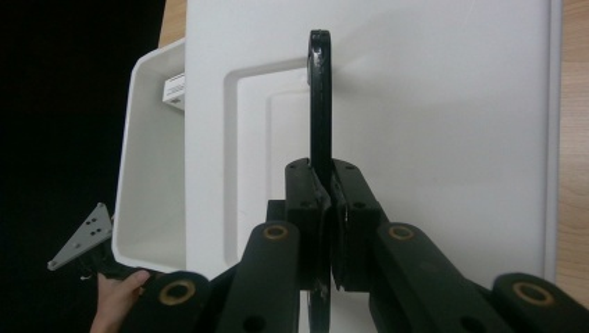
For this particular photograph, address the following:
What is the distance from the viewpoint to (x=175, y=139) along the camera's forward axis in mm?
418

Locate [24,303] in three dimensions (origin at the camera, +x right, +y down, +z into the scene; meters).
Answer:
(-0.865, 0.441, 0.965)

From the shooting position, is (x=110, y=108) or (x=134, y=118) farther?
(x=110, y=108)

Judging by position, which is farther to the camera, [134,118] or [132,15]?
[132,15]

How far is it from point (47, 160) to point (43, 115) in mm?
154

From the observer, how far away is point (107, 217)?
0.387 metres

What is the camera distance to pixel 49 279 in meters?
1.022

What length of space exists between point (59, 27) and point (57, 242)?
0.764 metres

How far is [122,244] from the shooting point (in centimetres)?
35.7

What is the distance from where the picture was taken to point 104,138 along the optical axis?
118.9 centimetres

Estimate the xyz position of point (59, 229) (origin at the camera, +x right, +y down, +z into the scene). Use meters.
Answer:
(-0.828, 0.224, 1.056)

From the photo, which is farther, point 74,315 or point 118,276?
point 74,315

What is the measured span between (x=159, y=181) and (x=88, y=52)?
3.467 ft

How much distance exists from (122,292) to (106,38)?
3.797 feet

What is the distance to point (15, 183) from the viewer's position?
974mm

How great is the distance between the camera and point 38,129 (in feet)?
3.357

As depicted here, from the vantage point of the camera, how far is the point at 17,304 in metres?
0.952
